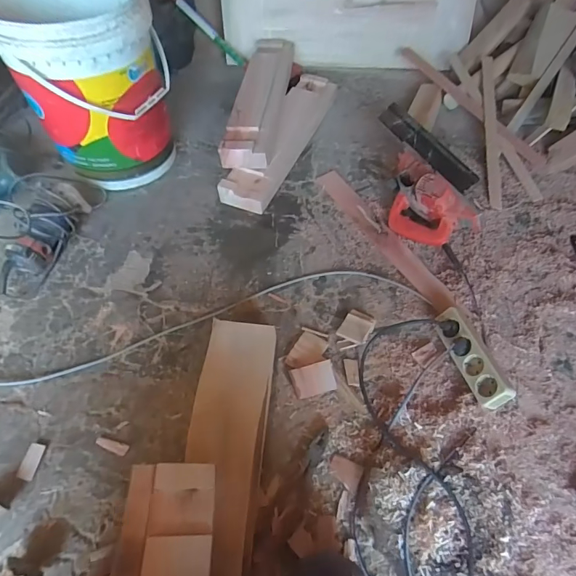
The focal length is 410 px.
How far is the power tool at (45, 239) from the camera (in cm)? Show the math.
Opposite edges: (71, 183), (14, 298)
Actual size parallel to the image plane ≈ 27.6 cm
Size in the image = sqrt((71 - 14)^2 + (298 - 183)^2) = 128 px
Distance from the camera = focal length * actual size / size in the image = 410 * 27.6 / 128 = 88.4 cm
